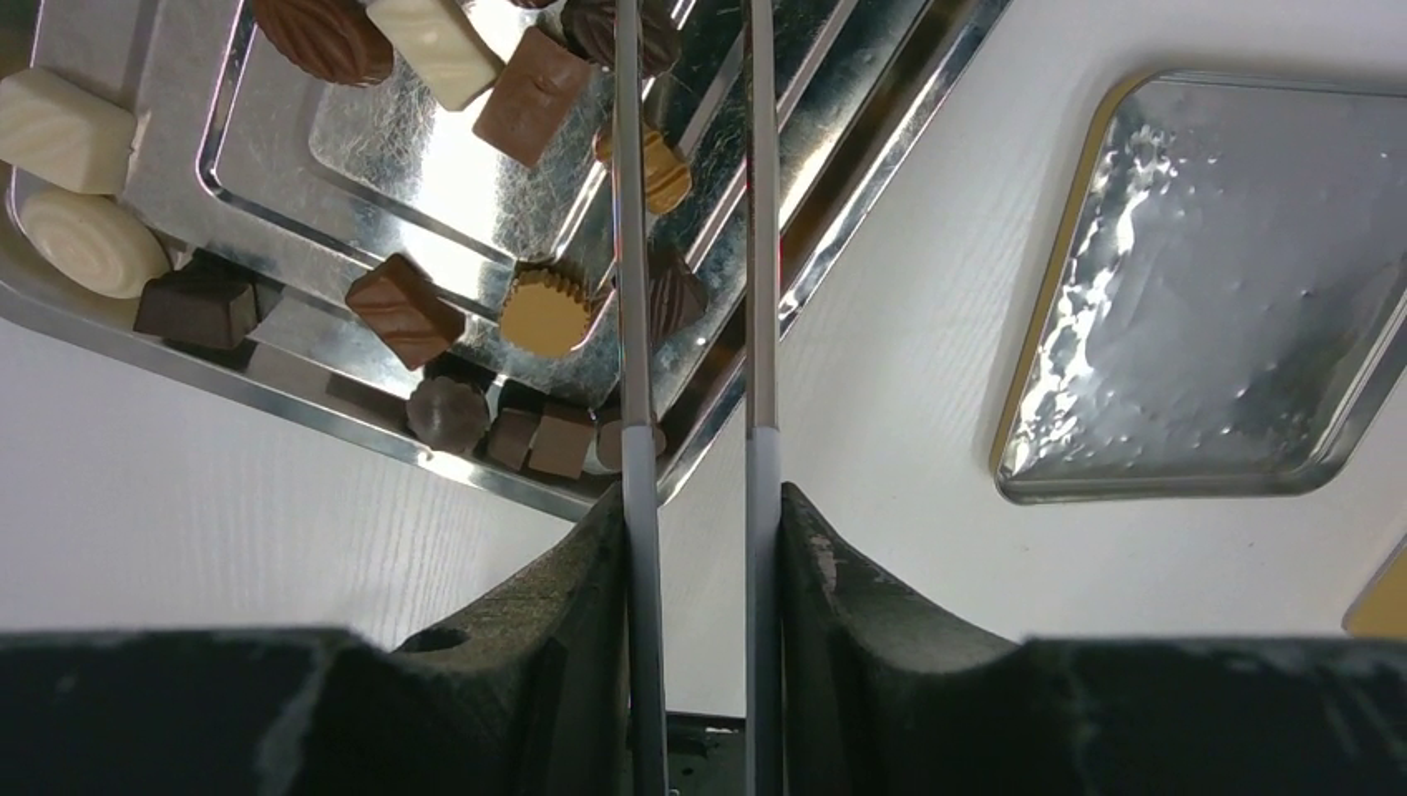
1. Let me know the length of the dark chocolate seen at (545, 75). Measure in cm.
3.4 cm
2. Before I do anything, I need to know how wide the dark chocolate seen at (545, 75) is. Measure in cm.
2.1 cm
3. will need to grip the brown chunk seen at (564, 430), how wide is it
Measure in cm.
2.0 cm
